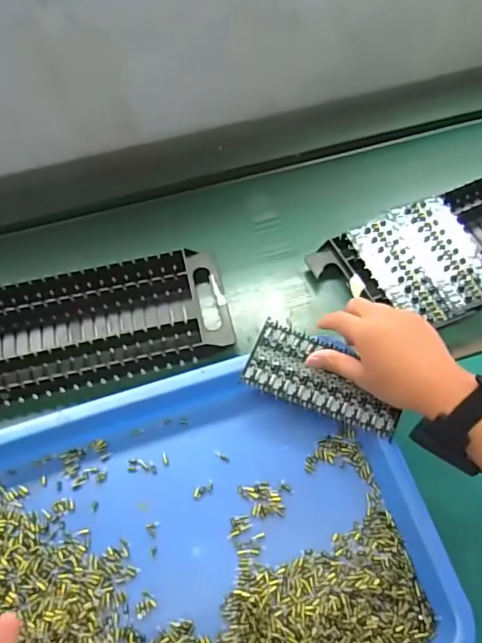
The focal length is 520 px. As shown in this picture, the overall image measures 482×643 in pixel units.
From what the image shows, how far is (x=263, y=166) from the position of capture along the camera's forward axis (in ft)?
2.46

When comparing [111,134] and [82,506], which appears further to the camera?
[111,134]

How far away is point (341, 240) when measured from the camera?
64.9cm

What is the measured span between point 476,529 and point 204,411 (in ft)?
1.04

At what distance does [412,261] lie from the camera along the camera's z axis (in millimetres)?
611

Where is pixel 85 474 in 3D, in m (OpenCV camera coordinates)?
(-0.158, 0.158, 0.528)

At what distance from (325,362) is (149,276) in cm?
26.6

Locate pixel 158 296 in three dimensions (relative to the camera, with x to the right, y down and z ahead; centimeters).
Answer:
(-9.8, -2.7, 65.2)

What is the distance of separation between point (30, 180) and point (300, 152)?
40.1cm

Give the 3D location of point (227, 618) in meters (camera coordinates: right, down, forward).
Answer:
(-0.012, 0.271, 0.446)

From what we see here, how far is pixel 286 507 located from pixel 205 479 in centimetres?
8.6

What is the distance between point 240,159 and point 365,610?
0.59 m

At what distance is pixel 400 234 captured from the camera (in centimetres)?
63.3

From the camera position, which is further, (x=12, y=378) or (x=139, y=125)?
(x=139, y=125)

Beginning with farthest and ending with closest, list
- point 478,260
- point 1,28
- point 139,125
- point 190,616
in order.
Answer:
1. point 139,125
2. point 1,28
3. point 478,260
4. point 190,616

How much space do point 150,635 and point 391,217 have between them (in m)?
0.53

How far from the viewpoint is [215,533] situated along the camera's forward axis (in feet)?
1.59

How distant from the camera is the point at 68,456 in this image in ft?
1.78

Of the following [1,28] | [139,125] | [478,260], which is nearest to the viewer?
[478,260]

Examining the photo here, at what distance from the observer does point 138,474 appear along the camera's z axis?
1.715 ft

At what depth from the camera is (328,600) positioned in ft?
1.48

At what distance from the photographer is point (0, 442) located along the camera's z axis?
0.53 meters

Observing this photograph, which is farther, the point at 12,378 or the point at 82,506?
the point at 12,378
